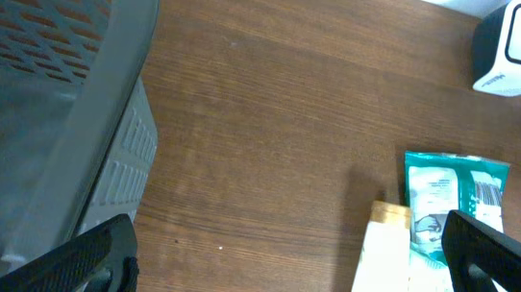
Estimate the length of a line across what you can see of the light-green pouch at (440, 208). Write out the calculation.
True span ≈ 11.5 cm
Edge pixels: (408, 205), (501, 214)
Span in pixels = √((501 - 408)² + (214 - 205)²) = 93 px
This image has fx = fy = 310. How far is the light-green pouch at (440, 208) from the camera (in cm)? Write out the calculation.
Depth = focal length × true span / span in pixels = 310 × 11.5 / 93 = 38.3 cm
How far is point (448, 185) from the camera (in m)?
0.414
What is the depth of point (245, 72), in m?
0.432
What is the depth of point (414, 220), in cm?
41.2
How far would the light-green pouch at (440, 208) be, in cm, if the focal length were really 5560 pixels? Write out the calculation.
Depth = focal length × true span / span in pixels = 5560 × 11.5 / 93 = 687.5 cm
